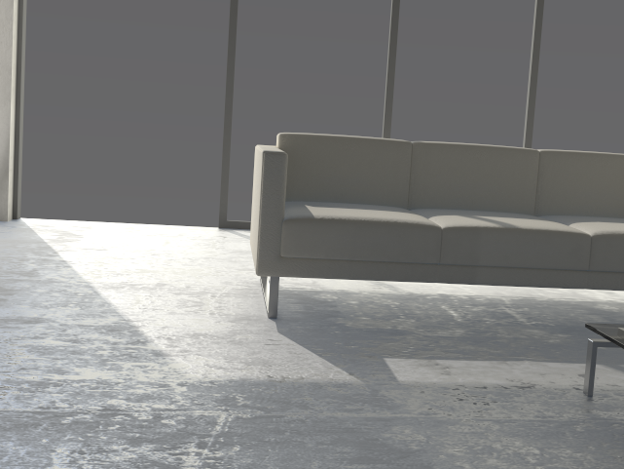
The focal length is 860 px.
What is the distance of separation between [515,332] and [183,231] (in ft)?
8.89

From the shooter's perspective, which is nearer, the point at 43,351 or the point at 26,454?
the point at 26,454

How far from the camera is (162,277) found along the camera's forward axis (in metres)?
3.75

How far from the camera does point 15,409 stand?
201 cm

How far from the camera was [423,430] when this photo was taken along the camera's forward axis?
6.60 feet

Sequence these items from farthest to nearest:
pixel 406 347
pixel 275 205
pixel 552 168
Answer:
pixel 552 168 → pixel 275 205 → pixel 406 347

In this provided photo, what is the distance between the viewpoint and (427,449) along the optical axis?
189 cm

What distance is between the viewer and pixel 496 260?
3.11 metres

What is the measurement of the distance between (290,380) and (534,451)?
0.71 meters

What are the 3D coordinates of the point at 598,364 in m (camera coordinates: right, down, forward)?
(0.91, 0.41, 2.70)

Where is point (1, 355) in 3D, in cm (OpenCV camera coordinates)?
(-86, 33, 244)

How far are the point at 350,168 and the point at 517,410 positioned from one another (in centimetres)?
164

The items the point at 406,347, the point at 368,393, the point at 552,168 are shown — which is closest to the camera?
the point at 368,393

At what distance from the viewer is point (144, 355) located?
8.26 feet

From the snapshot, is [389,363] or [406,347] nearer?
[389,363]

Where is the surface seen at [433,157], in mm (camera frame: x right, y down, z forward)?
(519, -328, 3652)

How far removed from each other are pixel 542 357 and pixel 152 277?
174 cm

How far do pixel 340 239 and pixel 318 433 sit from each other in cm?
117

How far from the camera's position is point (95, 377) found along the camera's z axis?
228 centimetres

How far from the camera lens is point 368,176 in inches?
143

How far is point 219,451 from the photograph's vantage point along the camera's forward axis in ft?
5.97

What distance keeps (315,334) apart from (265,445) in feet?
3.35

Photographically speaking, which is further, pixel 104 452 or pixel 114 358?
pixel 114 358
